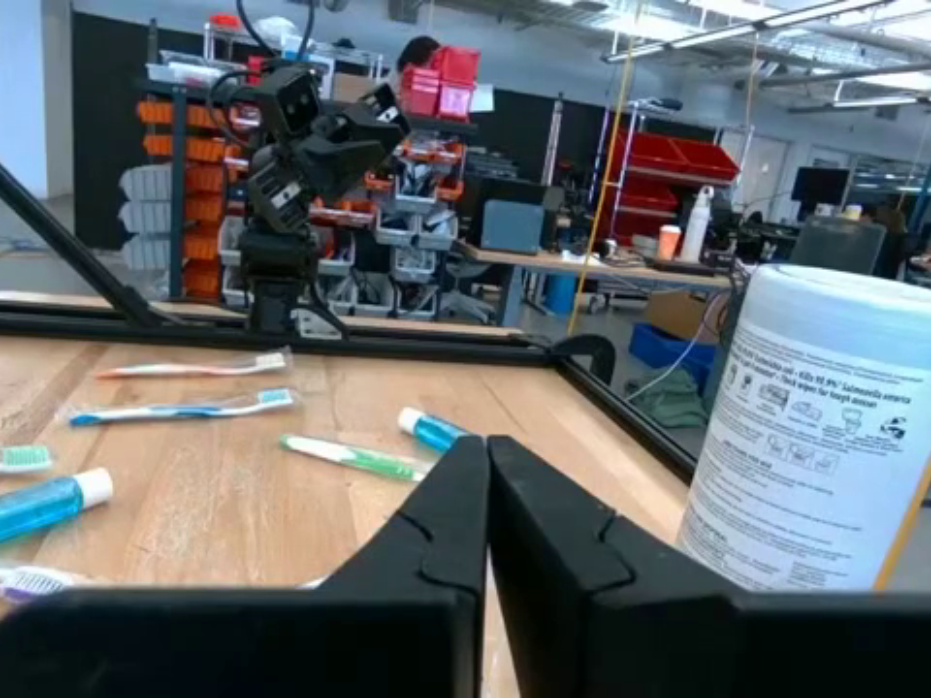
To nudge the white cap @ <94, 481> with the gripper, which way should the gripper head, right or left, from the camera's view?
left
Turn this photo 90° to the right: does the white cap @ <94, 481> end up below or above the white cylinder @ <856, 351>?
above
